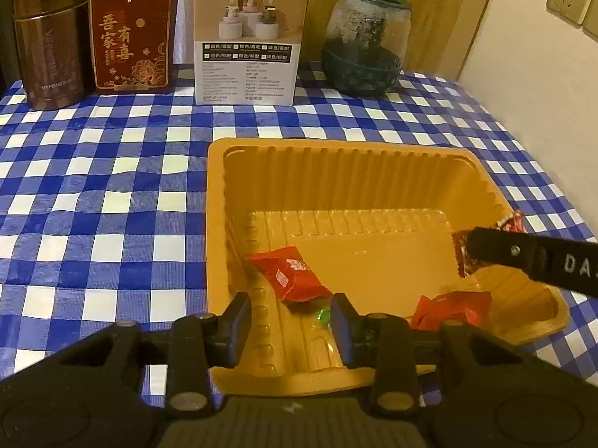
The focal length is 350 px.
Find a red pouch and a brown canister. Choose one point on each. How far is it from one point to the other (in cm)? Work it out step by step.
Red pouch: at (290, 277), depth ≈ 24.9 cm
Brown canister: at (50, 1), depth ≈ 29.5 cm
Gap in the image plane ≈ 42.2 cm
Depth gap = 29.5 - 24.9 = 4.6 cm
Straight-line distance = √(gap in the image plane² + depth gap²) = √(42.2² + 4.6²) = 42.4 cm
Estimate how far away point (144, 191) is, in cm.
32.1
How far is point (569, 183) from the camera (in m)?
0.43
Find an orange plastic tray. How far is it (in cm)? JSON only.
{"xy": [371, 215], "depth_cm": 34.5}
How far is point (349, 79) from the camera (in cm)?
48.7
